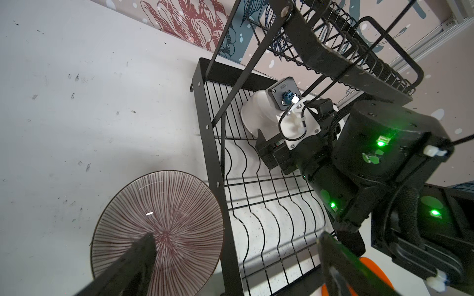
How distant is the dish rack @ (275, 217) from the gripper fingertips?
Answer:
0.247 meters.
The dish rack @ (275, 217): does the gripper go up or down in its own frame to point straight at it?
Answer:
Down.
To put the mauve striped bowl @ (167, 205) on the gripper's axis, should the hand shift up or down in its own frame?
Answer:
Down.
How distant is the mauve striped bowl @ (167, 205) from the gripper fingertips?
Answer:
0.139 meters.
